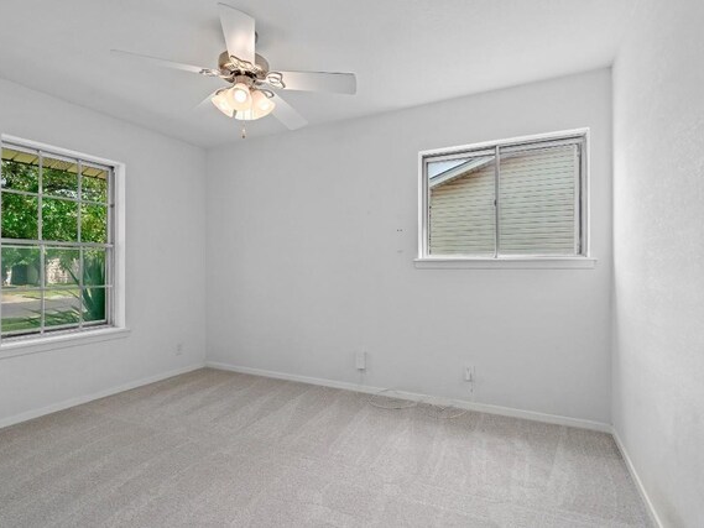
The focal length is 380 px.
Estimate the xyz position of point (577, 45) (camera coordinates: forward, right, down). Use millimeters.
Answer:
(2425, 1413, -1376)

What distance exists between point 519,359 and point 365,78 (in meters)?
2.43

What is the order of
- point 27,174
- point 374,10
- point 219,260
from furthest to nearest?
1. point 219,260
2. point 27,174
3. point 374,10

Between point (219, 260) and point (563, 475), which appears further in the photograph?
point (219, 260)

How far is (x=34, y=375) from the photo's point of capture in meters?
2.97

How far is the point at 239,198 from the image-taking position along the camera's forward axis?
4282mm

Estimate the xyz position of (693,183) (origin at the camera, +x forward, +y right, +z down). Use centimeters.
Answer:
(137, 121, -28)

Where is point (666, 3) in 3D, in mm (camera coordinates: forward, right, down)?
(1642, 1332, -1107)

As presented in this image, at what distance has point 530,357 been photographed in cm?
295

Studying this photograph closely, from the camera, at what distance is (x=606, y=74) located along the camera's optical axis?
2.70 m

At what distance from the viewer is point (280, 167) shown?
403cm

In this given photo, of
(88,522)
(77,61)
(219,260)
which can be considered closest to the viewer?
(88,522)

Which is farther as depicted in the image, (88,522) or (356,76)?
(356,76)

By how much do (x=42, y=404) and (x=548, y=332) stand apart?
13.1 feet

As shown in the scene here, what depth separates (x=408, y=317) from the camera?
339 cm

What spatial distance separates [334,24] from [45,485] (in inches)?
118

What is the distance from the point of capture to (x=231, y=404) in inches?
128

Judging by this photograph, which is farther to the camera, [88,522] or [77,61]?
[77,61]

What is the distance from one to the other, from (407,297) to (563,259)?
1.25m

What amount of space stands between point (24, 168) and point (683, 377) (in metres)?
4.36

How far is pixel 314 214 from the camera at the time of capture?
384 centimetres

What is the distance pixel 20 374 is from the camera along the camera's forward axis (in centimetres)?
290

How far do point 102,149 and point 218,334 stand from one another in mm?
2229
